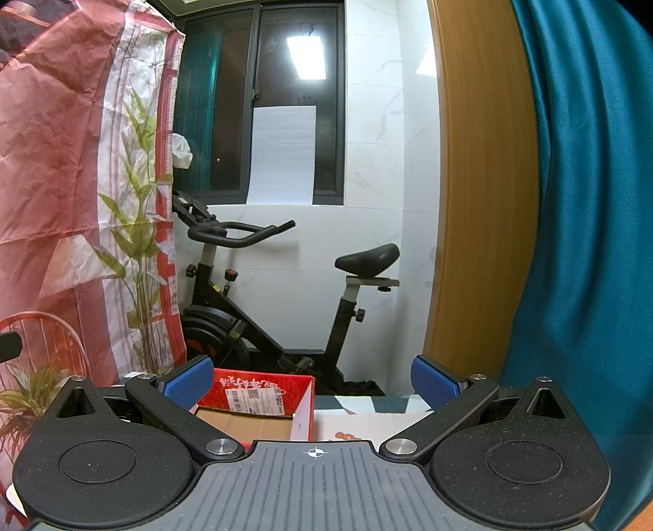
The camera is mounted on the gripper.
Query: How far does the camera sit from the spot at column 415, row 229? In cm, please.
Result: Around 111.6 centimetres.
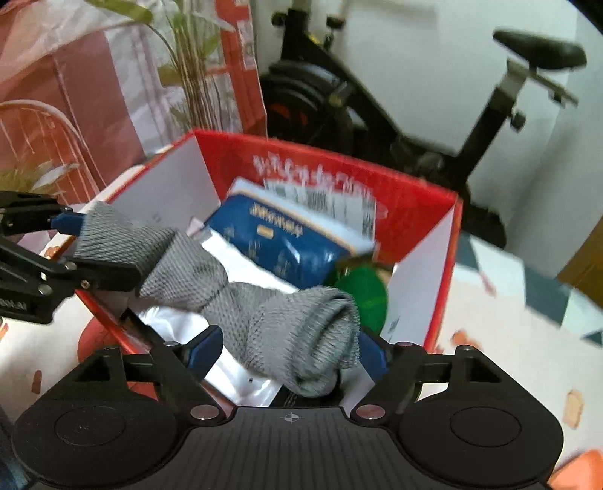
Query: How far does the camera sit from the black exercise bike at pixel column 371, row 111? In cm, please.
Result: Around 68.9 centimetres.
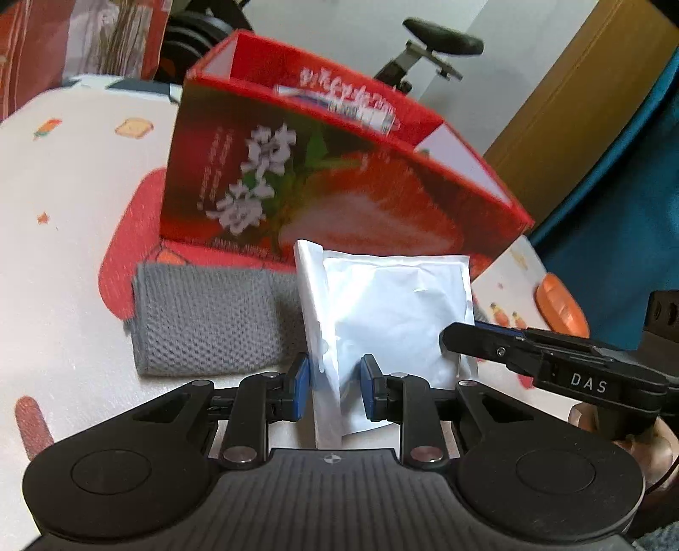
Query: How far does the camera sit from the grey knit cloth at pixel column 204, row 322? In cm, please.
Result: Around 16.3 centimetres.
